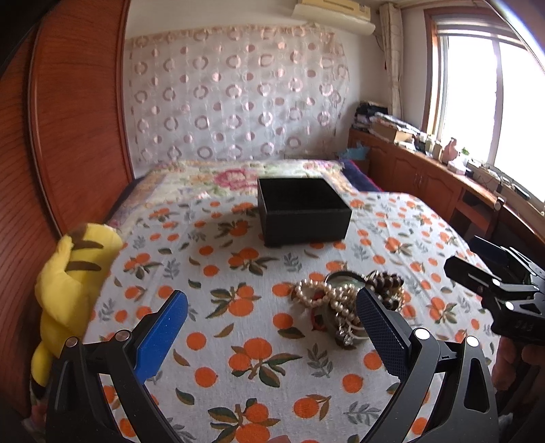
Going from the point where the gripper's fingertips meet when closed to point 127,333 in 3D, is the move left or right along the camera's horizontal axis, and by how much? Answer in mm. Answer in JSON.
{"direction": "left", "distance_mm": 56}

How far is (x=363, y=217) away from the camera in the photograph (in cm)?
37.7

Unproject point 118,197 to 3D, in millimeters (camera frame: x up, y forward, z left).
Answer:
(195, 942, 872)

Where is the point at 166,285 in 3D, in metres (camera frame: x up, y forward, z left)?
(-0.067, 0.236, 0.134)

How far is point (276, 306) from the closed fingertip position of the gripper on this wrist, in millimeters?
103

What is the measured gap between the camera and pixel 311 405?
13.3 cm

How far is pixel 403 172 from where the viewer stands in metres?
1.431

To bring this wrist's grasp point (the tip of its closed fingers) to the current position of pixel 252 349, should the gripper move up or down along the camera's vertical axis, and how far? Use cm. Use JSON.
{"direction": "down", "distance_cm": 7.9}

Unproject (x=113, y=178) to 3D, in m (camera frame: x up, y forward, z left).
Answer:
(0.293, 0.882, 0.873)

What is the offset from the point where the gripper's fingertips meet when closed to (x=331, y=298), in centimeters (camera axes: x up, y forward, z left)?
(-3.3, 7.0, -6.1)

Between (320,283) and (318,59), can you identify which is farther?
(318,59)

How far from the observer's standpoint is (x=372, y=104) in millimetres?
1733

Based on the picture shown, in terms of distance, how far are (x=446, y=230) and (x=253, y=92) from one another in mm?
2008

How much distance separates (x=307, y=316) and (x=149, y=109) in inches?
89.63

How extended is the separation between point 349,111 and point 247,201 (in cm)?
220.1

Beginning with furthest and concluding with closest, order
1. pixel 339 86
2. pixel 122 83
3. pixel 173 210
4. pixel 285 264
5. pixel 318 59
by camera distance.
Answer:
pixel 339 86
pixel 318 59
pixel 122 83
pixel 173 210
pixel 285 264

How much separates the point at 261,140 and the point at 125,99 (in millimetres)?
1560

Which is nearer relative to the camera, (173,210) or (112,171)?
(173,210)

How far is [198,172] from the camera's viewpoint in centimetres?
124.5

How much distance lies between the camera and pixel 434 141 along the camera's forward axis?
4.263 feet

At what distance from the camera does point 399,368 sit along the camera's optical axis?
0.181 ft

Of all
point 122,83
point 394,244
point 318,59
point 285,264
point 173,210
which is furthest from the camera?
point 318,59

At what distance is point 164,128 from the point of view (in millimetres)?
1731

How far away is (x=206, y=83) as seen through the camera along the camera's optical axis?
61.76 inches

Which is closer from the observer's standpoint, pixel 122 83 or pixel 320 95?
pixel 122 83

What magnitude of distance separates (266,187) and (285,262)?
0.156m

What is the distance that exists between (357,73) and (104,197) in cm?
253.9
